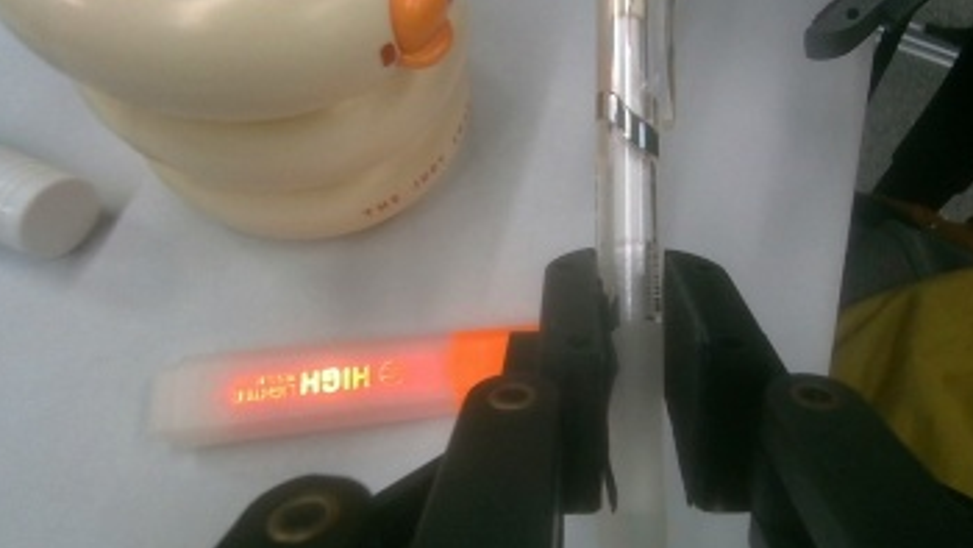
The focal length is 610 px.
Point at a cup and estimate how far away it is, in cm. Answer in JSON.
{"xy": [248, 84], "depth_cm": 12.2}
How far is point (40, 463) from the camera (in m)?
0.164
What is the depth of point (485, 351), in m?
0.180
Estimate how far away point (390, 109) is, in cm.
15.3
